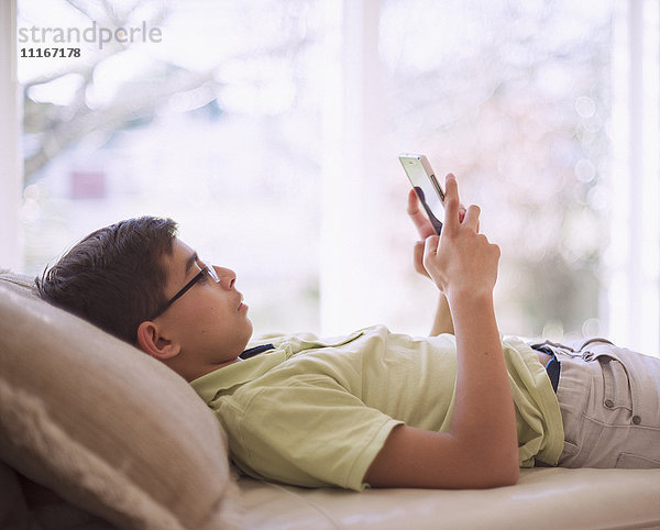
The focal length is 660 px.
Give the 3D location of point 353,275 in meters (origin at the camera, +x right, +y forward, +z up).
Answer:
(0.09, 2.43, -0.04)

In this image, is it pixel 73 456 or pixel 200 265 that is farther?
pixel 200 265

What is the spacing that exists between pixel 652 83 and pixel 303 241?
1671 mm

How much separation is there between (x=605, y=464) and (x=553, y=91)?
1.96m

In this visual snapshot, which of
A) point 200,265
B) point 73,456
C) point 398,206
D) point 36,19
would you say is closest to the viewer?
point 73,456

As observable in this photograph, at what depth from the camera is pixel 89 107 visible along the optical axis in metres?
2.20

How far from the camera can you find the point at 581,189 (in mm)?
2803

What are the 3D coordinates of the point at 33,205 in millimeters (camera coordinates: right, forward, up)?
(-977, 2182, 197)

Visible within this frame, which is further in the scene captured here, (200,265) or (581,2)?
(581,2)

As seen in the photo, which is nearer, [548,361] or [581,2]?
[548,361]

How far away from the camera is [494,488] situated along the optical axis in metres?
0.98

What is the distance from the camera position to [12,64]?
208 cm

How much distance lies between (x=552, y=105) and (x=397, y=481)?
7.11 ft

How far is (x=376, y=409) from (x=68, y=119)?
1.63m

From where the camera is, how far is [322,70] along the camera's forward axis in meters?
2.44

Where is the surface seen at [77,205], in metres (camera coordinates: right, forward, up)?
(-0.85, 2.22, 0.20)

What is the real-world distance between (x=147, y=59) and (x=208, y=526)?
182 cm

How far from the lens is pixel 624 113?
283 cm

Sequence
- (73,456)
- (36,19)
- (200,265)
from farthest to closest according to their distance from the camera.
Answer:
1. (36,19)
2. (200,265)
3. (73,456)

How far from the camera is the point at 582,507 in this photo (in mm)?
951

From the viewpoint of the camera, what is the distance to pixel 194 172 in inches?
92.4

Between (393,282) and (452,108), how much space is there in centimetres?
72

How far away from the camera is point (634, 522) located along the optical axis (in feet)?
3.18
